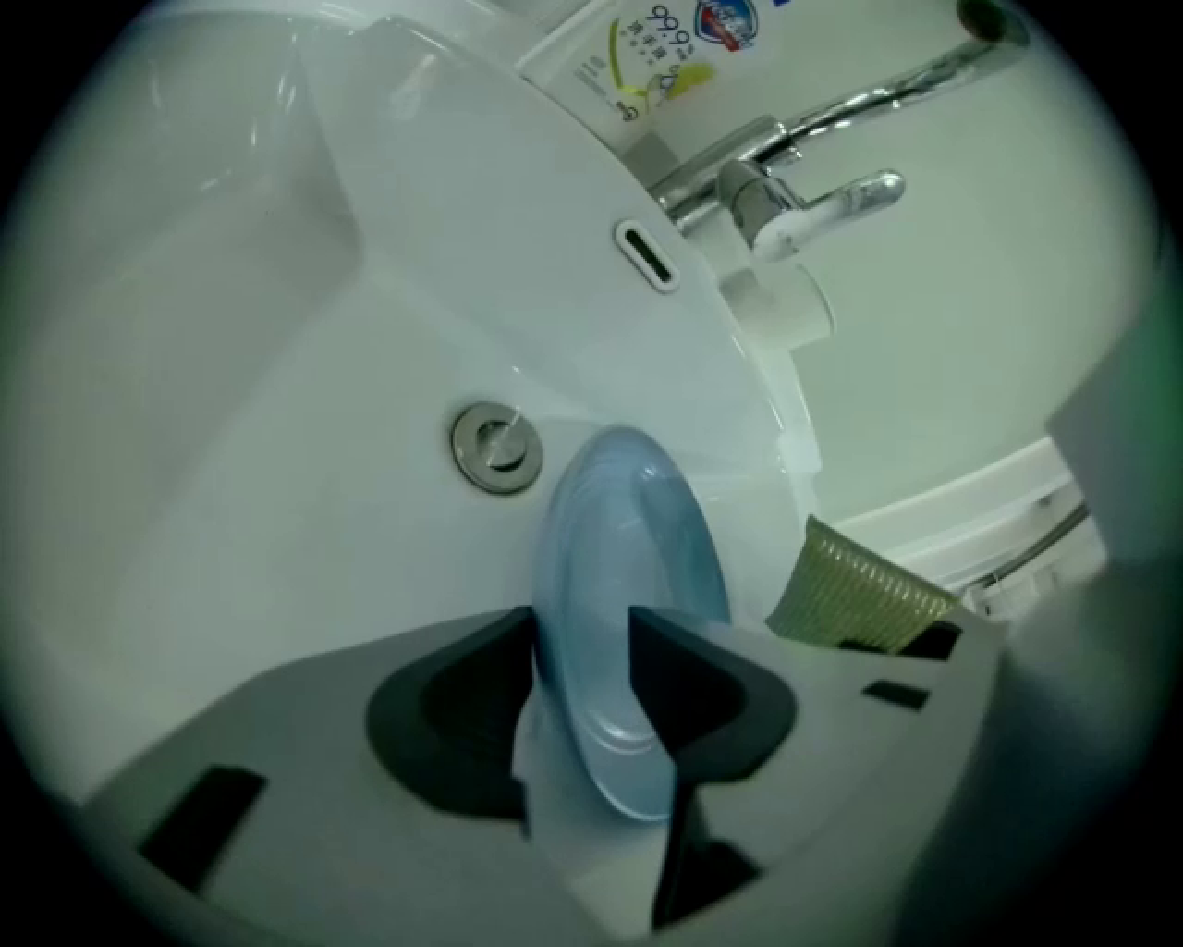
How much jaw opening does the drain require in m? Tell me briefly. Looks like 0.063 m.
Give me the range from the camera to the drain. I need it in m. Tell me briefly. I'd say 0.172 m.
